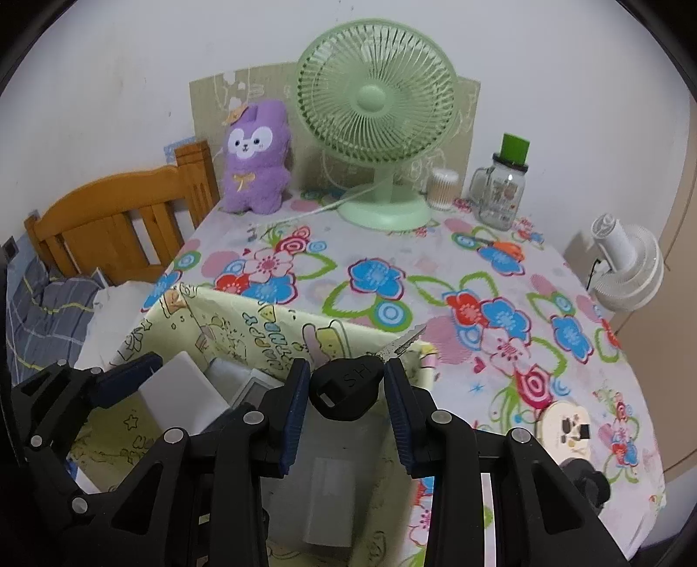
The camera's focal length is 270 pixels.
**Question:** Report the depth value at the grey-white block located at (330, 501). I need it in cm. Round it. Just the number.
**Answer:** 12

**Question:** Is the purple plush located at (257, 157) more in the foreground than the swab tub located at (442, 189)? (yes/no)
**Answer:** Yes

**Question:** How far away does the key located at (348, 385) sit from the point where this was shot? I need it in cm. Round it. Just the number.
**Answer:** 11

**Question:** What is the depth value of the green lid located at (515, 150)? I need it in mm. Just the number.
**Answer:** 345

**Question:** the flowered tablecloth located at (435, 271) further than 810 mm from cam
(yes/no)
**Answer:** No

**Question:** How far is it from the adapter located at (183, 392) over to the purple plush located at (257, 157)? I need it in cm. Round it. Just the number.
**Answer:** 42

